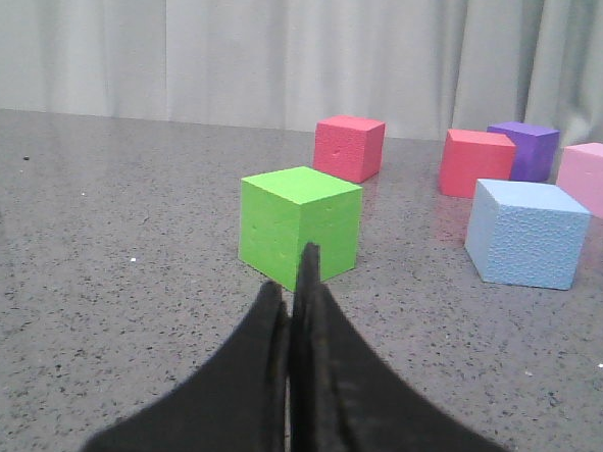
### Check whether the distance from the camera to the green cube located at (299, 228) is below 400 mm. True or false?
True

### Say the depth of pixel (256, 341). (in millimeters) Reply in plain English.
92 mm from the camera.

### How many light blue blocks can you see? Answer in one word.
One

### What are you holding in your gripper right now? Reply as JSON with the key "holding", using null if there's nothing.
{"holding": null}

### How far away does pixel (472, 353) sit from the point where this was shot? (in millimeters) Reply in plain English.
It's about 278 mm away.

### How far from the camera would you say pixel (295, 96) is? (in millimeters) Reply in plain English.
It's 762 mm away.

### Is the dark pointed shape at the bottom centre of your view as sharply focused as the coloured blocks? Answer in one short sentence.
No, the dark shape is blurry while the blocks look sharper.

